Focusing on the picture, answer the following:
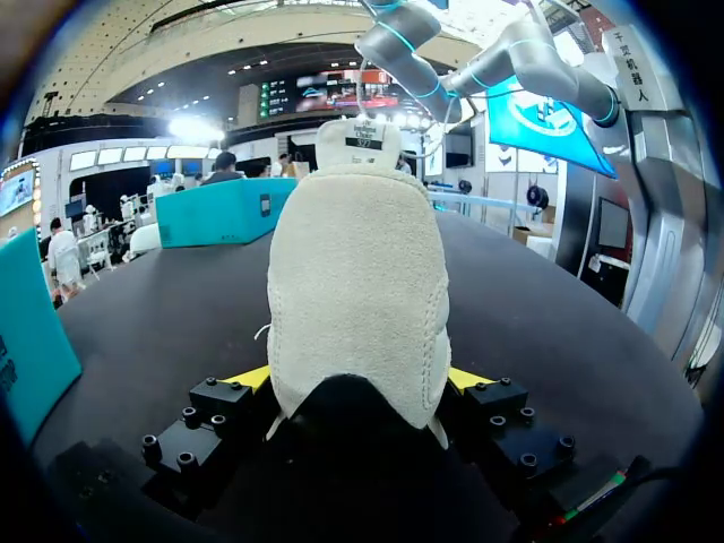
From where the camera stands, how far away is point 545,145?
0.953 metres

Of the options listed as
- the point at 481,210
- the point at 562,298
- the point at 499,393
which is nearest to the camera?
the point at 499,393

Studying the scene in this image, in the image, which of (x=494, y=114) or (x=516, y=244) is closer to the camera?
(x=516, y=244)

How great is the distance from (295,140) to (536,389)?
6.950 meters

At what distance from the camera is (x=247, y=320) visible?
20.7cm

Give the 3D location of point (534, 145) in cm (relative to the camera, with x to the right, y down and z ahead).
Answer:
(105.0, -79.3, 98.4)

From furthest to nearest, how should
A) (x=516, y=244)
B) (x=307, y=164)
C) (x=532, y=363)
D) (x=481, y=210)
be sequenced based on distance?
(x=481, y=210) → (x=307, y=164) → (x=516, y=244) → (x=532, y=363)

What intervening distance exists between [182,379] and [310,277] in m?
0.146

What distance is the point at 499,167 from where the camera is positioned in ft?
11.927

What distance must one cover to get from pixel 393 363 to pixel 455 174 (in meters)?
6.169

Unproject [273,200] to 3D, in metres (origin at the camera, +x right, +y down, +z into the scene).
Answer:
(-0.226, -0.200, 0.575)

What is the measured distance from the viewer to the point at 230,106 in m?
4.776

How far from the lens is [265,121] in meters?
5.055

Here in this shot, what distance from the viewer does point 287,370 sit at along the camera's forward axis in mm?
73

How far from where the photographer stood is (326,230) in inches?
2.88

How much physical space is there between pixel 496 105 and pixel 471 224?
993mm

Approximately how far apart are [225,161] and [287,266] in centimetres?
219.2

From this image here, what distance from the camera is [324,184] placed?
75 millimetres

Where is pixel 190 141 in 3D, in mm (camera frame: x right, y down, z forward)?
(-4638, -3716, 4548)

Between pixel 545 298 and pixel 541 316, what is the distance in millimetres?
58

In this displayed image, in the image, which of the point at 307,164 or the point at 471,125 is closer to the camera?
the point at 307,164

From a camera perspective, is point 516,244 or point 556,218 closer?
point 516,244

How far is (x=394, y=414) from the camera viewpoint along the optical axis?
0.062 m
